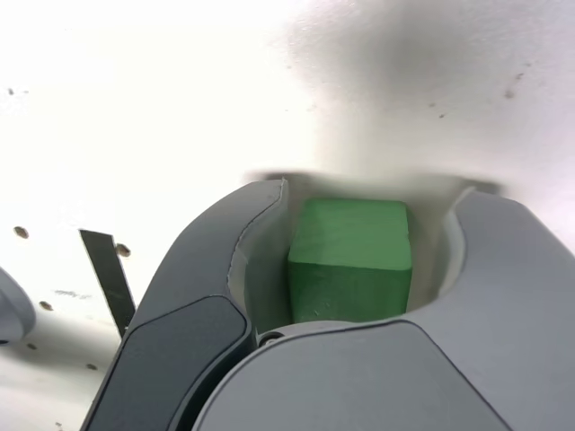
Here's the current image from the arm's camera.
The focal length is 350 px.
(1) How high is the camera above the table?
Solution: The camera is at 12.3cm.
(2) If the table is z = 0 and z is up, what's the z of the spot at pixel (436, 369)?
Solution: It's 8.8cm up.
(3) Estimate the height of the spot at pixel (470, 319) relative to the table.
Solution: It's 7.7cm up.
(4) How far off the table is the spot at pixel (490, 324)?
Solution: Its height is 7.8cm.
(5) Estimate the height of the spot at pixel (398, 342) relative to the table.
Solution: Its height is 8.4cm.
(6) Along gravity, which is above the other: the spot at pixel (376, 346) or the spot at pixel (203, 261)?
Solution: The spot at pixel (376, 346) is higher.
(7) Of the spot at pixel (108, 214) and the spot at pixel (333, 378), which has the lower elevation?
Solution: The spot at pixel (108, 214) is lower.
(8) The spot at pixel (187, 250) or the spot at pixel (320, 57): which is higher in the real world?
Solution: The spot at pixel (187, 250) is higher.
